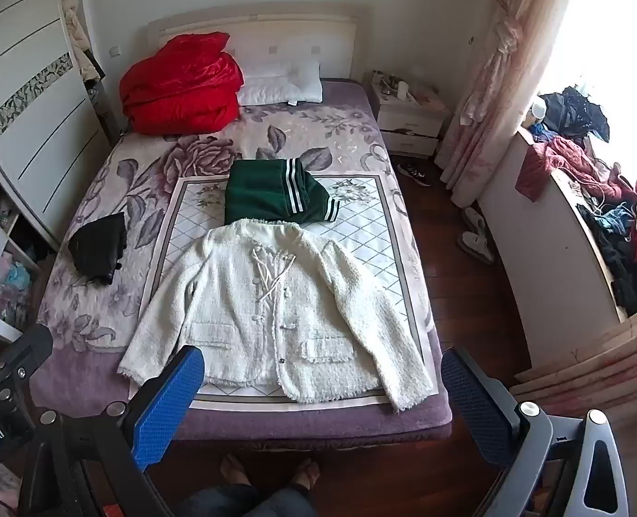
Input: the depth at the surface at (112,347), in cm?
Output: Approx. 67cm
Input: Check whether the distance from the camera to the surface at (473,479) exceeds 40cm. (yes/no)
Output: Yes
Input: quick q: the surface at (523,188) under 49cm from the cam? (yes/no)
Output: No
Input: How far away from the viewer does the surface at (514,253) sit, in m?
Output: Approx. 1.35m
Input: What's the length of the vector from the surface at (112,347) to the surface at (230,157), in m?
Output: Approx. 0.90m
